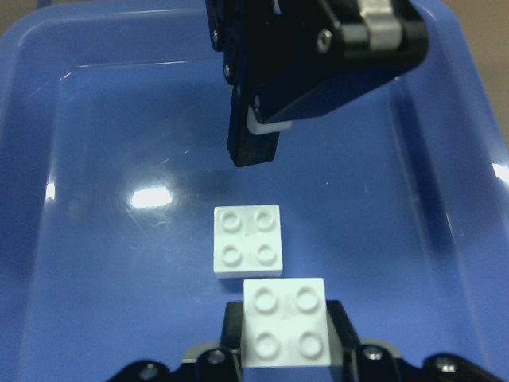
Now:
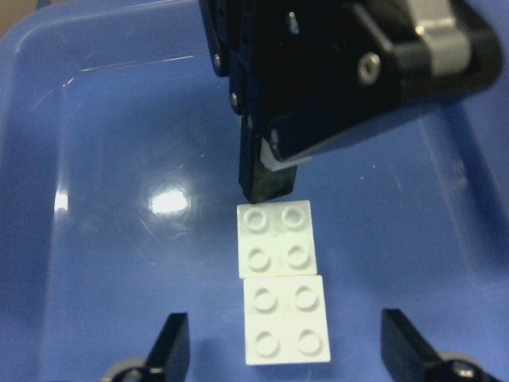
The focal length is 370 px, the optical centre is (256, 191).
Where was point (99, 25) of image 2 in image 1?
[97, 25]
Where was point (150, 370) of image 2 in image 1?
on the gripper
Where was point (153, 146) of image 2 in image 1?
[141, 141]
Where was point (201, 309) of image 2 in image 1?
[175, 296]
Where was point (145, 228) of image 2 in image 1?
[128, 217]
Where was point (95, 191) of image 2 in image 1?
[84, 181]
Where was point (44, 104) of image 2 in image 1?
[41, 96]
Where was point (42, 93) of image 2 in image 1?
[39, 85]
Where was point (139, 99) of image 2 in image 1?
[131, 97]
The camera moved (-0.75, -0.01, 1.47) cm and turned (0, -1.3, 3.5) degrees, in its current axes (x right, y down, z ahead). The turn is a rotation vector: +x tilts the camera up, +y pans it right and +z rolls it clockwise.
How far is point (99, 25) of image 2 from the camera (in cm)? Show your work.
In image 1: (97, 25)
Lens distortion: small
Without the rotation = (97, 25) rotated by (0, 1.3, -3.5) degrees = (97, 36)
Disparity in y = 36 - 25 = 11 px
Pixels from centre = 36 - 191 = -155 px
Depth = (focal length × move down - pixels from centre × move ahead) / disparity = (370 × (-0.01) - (-155) × 1.47) / 11 = (-3.7 - (-227.85)) / 11 = 224.15 / 11 = 20.4 cm
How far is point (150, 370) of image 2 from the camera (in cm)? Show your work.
In image 1: it moves with the camera, so can't triangulate
Depth by eye ≈ 11.0 cm
